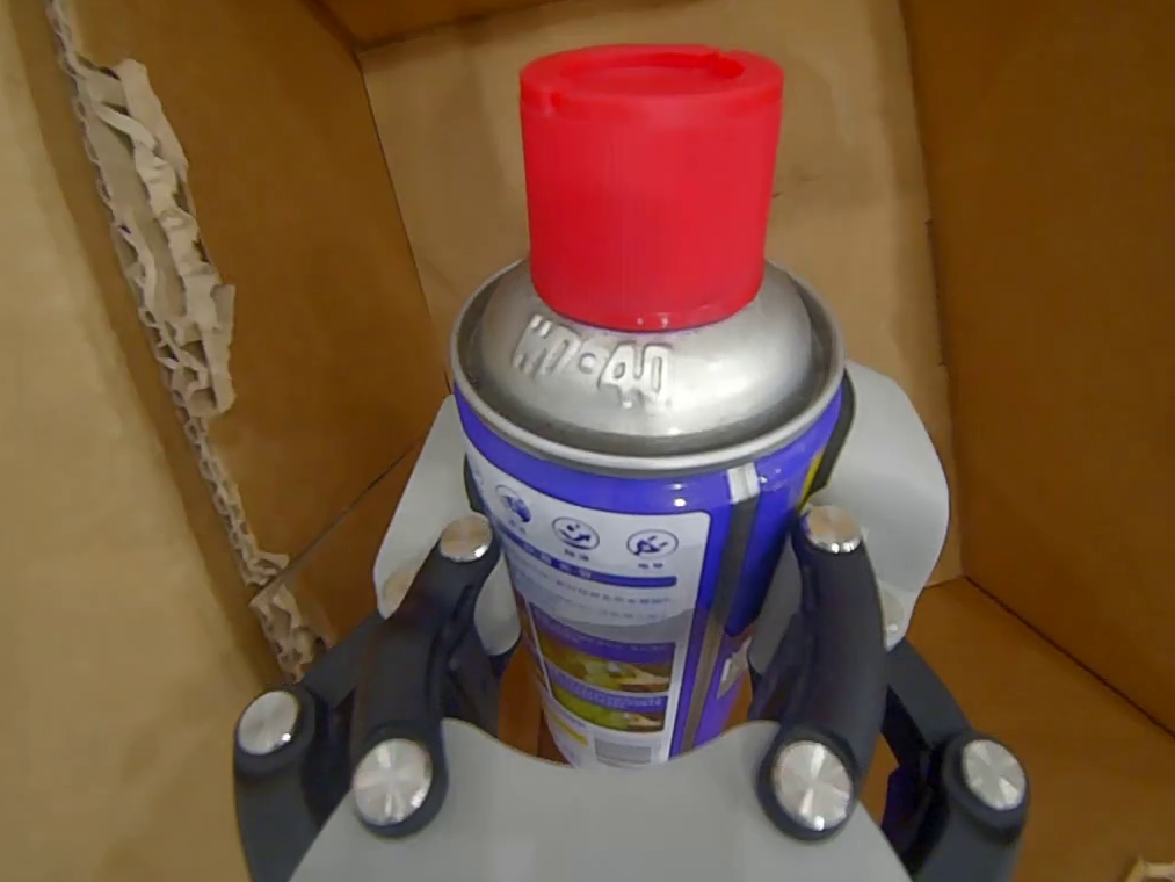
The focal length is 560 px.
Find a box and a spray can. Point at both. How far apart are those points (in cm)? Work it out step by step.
Box: pixel (1081, 168), depth ≈ 16.1 cm
Spray can: pixel (653, 398), depth ≈ 7.5 cm
Gap across the image ≈ 15.2 cm
Depth gap = 16.1 - 7.5 = 8.6 cm
Total distance = sqrt(gap across the image^2 + depth gap^2) = sqrt(15.2^2 + 8.6^2) = 17.5 cm
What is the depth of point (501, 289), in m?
0.092
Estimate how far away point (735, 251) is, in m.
0.074
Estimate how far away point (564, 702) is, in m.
0.120
